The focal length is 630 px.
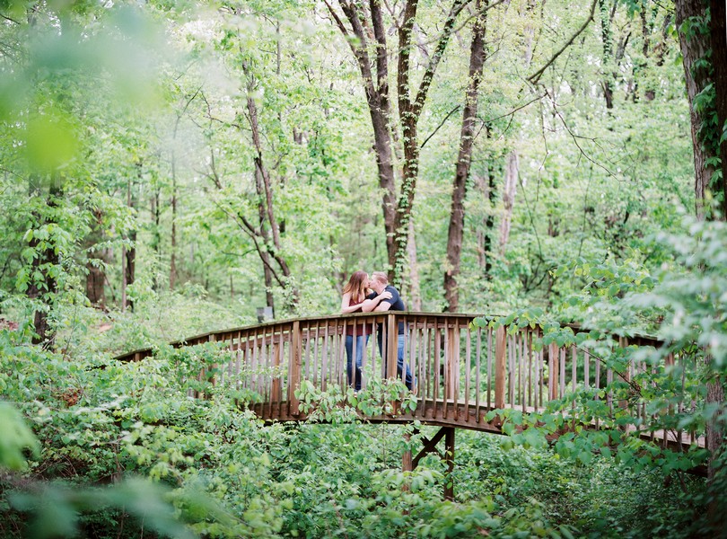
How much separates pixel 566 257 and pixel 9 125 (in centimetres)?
1838

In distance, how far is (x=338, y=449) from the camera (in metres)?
7.61

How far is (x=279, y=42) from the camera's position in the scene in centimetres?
1449

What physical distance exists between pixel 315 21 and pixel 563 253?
10261 mm

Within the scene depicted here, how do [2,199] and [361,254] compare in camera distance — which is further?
[361,254]

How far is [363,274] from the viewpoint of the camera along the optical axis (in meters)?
8.88

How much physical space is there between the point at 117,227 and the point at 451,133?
24.3 feet

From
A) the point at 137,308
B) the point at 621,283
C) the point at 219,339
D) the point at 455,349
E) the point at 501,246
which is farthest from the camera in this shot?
the point at 501,246

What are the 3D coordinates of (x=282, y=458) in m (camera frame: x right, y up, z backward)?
(-0.96, -2.22, -7.38)

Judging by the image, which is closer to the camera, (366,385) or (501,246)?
(366,385)

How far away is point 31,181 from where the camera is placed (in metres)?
2.62

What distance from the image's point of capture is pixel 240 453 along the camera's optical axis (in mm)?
5941

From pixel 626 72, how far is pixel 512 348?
16.4 metres

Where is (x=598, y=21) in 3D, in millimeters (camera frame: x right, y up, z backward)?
(7045, 7449, -18828)

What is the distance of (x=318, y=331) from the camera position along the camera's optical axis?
8531mm

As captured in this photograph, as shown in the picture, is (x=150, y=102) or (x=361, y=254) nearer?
(x=150, y=102)

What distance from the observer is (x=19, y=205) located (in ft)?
34.4

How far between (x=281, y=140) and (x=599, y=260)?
12.2 m

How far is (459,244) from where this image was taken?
15.6m

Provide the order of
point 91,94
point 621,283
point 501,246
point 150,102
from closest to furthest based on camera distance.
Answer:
point 150,102
point 91,94
point 621,283
point 501,246

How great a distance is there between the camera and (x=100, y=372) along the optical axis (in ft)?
22.1

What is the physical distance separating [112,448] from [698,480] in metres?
5.62

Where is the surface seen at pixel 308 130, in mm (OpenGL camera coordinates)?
(-1521, 3820, -17281)
